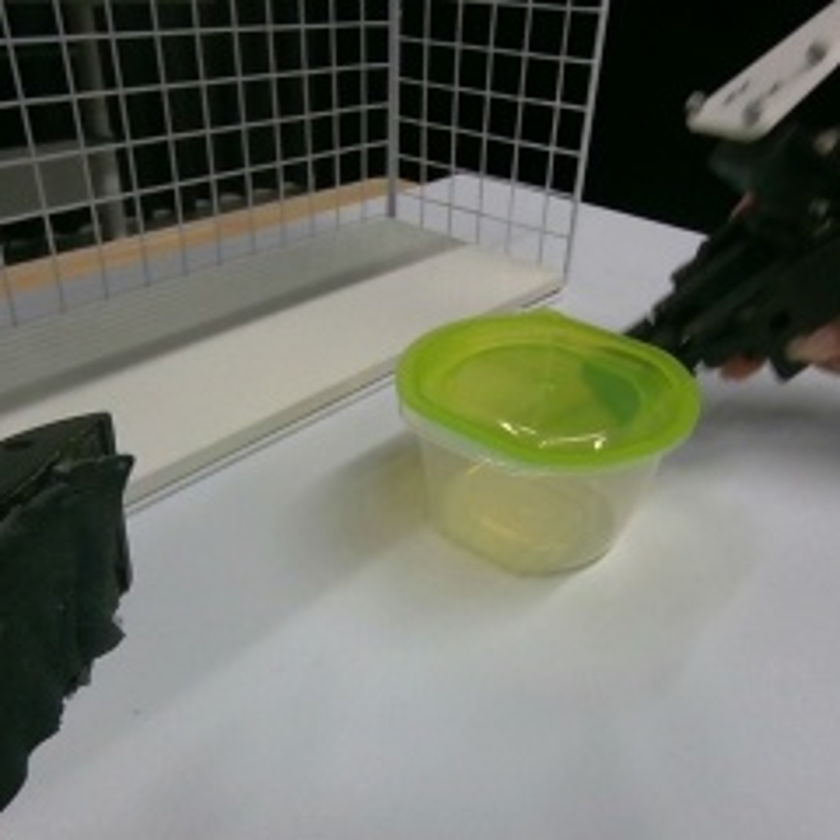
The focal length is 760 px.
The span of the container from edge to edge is 0.086 meters.
